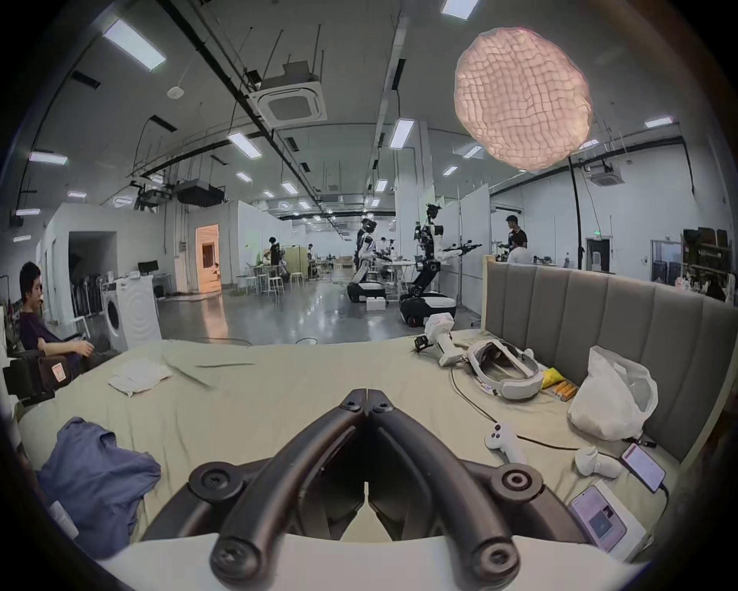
the surface at (359, 133) further from lens than the surface at (266, 184)
(Y/N) Answer: N
the surface at (308, 238) further from lens than the surface at (520, 248)
(Y/N) Answer: Y
the surface at (407, 145) further from lens than the surface at (276, 203)
(Y/N) Answer: N
In this photo, does the surface at (188, 216) lie less than 1000 cm from the point the shot was taken from? (Y/N) Answer: Y
How far would I have to move to get from the surface at (188, 216) to the surface at (276, 203) in a straight line? Give it in centimeters. Just the number. Answer: 326
